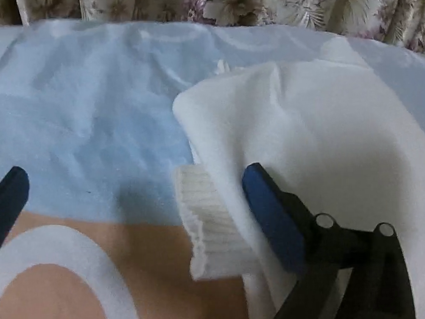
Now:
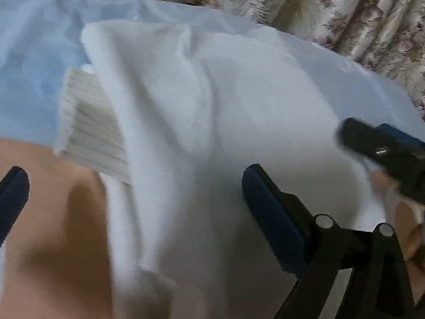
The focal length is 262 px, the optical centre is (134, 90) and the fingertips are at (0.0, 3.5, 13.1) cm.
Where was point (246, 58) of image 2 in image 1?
[332, 84]
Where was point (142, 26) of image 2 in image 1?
[235, 81]
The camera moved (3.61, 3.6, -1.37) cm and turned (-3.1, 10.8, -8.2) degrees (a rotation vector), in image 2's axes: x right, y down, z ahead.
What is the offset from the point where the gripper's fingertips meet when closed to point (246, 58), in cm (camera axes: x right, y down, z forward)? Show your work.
Match in image 1: (332, 84)
Lens distortion: too large to triangulate
Depth ≈ 19.5 cm
Right of the camera ≈ 9.0 cm
Down from the camera ≈ -2.6 cm
From the fingertips = (right, down, depth) - fingertips = (9.0, -2.6, 19.5) - (0.0, 3.5, 13.1) = (9.0, -6.1, 6.4) cm
Between the fingers? no
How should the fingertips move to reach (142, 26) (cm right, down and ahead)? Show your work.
Match in image 1: (235, 81)
Lens distortion: too large to triangulate
Depth ≈ 18.6 cm
Right of the camera = (x - centre x) * depth / focal length = (142 - 134) * 18.6 / 262 = 0.6 cm
Down from the camera = (y - centre y) * depth / focal length = (26 - 90) * 18.6 / 262 = -4.5 cm
From the fingertips = (right, down, depth) - fingertips = (0.6, -4.5, 18.6) - (0.0, 3.5, 13.1) = (0.6, -8.0, 5.5) cm
Between the fingers? no
